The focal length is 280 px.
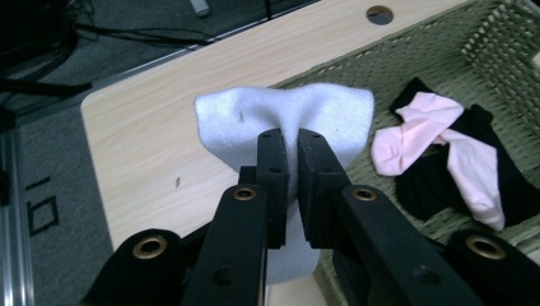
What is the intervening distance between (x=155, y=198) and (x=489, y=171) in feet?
1.505

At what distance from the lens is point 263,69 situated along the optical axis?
474 mm

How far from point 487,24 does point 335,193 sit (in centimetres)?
47.6

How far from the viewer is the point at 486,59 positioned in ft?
1.377

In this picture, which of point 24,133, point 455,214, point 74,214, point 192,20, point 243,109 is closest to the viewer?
point 243,109

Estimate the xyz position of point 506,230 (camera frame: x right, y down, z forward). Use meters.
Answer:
(0.288, 0.094, 0.334)

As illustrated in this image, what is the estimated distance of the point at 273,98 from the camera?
0.449ft

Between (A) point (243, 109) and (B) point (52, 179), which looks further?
(B) point (52, 179)

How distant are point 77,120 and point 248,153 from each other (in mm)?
1343

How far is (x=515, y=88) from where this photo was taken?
1.296 ft

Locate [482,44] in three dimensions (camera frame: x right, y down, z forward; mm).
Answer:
(323, -164, 417)

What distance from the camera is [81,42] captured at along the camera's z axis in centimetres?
140.5

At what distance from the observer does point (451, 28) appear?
1.244 ft

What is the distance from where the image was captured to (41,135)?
3.878 ft

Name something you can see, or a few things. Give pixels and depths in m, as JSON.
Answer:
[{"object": "pale blue sock", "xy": [280, 115], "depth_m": 0.131}, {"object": "pink sock", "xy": [473, 172], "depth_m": 0.352}, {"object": "black sock", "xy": [421, 191], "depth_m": 0.364}]

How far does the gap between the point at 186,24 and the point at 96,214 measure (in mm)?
989

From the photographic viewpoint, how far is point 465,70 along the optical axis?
0.444 m

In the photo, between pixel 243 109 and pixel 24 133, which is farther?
pixel 24 133
